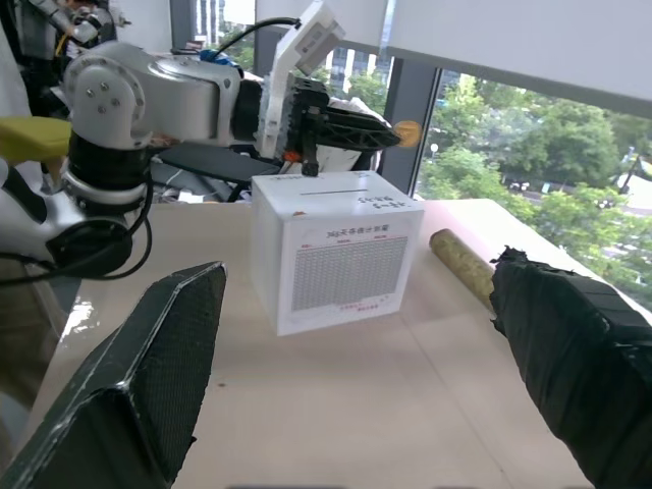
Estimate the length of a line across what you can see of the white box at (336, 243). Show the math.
Real span ≈ 18.1 cm
Edge pixels: (333, 173), (341, 322)
Span in pixels = √((341 − 333)² + (322 − 173)²) = 149 px
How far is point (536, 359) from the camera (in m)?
0.08
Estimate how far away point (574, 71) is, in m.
0.58
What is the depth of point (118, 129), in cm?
29.5
